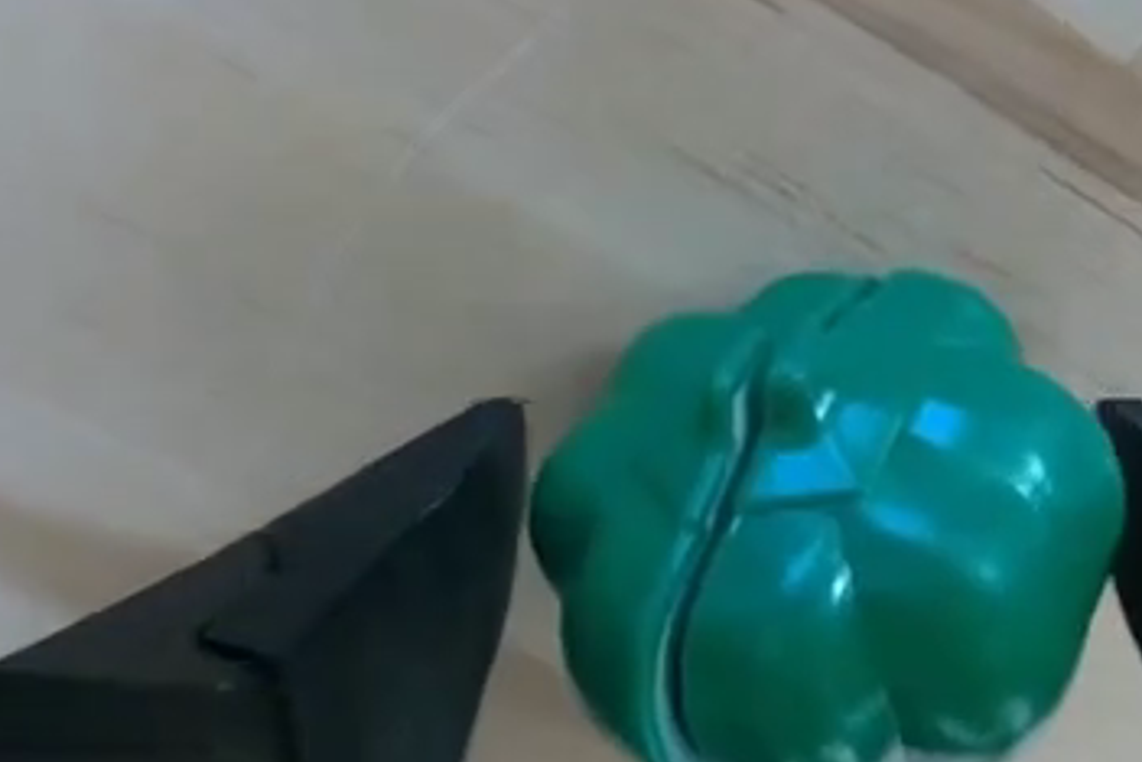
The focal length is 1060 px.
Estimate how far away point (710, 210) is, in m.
0.104
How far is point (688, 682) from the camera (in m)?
0.079
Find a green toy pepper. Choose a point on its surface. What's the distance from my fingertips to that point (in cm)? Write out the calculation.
Where the fingertips would meet: pixel (831, 455), depth ≈ 11.0 cm
Green toy pepper: pixel (831, 529), depth ≈ 7.7 cm
Ahead = object depth − fingertip depth = 7.7 − 11.0 = -3.3 cm
Right of the fingertips ≈ -0.3 cm
Down from the fingertips ≈ 0.0 cm
Straight-line distance = √(ahead² + right² + down²) = √((-3.3)² + (-0.3)² + 0.0²) = 3.3 cm
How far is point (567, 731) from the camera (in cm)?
13.4
